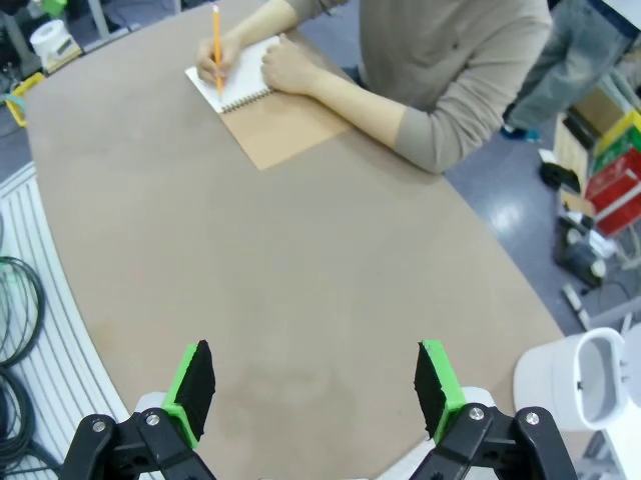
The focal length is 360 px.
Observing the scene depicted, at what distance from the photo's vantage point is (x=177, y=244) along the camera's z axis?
485mm

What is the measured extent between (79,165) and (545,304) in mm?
1875

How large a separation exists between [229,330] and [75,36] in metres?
2.56

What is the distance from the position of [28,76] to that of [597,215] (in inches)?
136.61

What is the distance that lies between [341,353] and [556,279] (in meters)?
1.65

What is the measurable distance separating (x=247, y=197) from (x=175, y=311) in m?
0.19

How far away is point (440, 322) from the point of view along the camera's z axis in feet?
1.61

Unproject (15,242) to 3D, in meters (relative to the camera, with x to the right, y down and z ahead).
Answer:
(-0.647, -0.013, 0.578)

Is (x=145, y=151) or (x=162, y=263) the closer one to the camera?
(x=162, y=263)

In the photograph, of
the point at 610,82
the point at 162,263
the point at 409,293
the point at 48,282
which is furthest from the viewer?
the point at 610,82

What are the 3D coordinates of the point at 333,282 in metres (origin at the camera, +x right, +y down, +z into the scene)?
(0.017, 0.046, 0.495)

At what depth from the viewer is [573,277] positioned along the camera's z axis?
1621 mm

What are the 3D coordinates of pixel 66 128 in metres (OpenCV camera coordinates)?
(-0.469, -0.222, 0.531)

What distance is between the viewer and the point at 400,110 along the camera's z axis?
545 mm

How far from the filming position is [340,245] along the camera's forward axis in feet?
1.69

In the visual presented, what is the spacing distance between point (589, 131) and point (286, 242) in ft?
8.74

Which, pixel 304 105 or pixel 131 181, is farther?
pixel 304 105

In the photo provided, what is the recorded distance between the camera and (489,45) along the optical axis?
483 mm

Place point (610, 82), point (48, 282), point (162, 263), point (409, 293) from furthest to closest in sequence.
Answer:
point (610, 82) → point (48, 282) → point (409, 293) → point (162, 263)

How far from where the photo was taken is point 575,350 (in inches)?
14.01

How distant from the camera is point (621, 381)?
1.186ft

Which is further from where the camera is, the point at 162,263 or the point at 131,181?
the point at 131,181

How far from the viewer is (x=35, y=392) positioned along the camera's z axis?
0.49 meters
